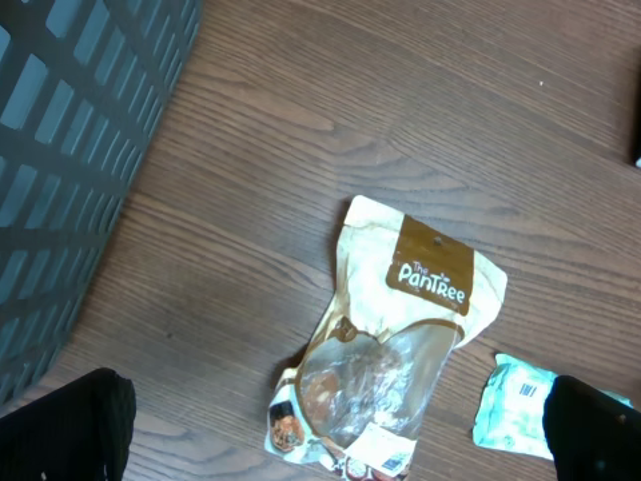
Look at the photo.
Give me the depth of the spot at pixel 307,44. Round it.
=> Roughly 38 centimeters
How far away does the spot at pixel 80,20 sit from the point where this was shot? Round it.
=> Roughly 18 centimeters
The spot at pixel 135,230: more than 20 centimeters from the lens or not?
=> Yes
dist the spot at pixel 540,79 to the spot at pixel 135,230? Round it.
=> Roughly 39 centimeters
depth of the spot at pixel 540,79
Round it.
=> Roughly 40 centimeters
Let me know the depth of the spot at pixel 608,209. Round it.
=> Roughly 40 centimeters
